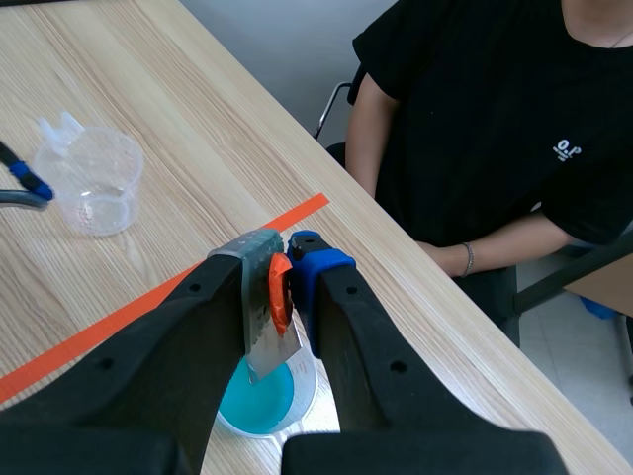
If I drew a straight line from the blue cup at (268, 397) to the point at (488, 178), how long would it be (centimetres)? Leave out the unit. 49.8
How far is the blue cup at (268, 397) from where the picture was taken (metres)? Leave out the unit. 0.381
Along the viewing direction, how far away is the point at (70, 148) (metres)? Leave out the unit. 0.397
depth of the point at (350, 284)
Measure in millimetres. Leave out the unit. 94
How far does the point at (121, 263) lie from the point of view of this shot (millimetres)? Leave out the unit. 418
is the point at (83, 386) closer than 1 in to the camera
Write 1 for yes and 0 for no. 0
